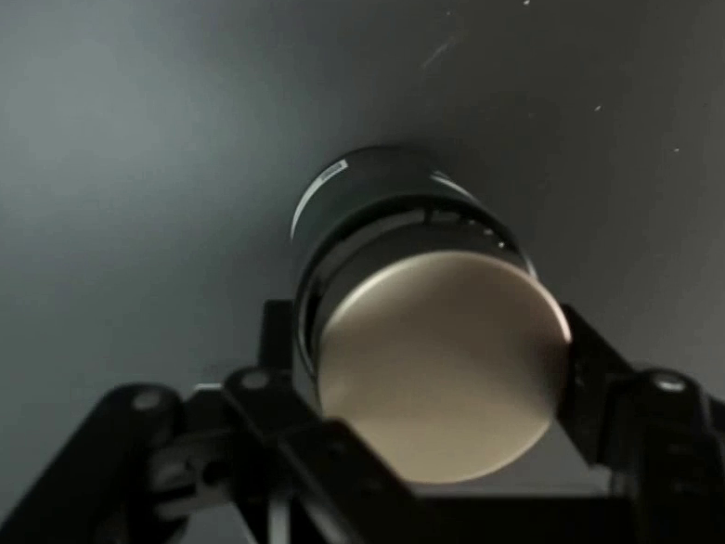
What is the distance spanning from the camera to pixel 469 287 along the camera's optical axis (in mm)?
145

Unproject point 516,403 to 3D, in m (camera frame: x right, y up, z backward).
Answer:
(0.033, -0.029, -0.153)

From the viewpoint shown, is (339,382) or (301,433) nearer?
(301,433)

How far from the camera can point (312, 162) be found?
0.804 feet

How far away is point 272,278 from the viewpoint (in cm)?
25.8

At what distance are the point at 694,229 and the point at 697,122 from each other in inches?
1.60

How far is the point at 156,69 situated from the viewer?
0.749 ft

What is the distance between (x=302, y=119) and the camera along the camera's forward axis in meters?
0.240

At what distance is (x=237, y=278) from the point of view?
0.841 feet

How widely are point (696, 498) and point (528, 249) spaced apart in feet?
0.590

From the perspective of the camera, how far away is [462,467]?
155mm

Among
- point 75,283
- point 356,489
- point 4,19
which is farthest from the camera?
point 75,283

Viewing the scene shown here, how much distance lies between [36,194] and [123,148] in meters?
0.037

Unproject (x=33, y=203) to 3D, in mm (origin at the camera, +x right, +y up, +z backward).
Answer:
(-120, 25, -238)

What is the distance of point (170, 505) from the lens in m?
0.112

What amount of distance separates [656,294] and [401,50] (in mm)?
138

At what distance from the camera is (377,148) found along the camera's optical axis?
0.803 feet

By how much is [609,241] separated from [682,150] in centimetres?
4.1

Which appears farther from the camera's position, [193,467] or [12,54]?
[12,54]

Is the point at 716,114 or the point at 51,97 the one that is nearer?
the point at 51,97

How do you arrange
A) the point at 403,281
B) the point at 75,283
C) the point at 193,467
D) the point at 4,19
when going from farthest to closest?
the point at 75,283, the point at 4,19, the point at 403,281, the point at 193,467

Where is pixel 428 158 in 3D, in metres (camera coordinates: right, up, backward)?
(0.023, 0.041, -0.249)

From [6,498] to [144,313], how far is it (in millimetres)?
107
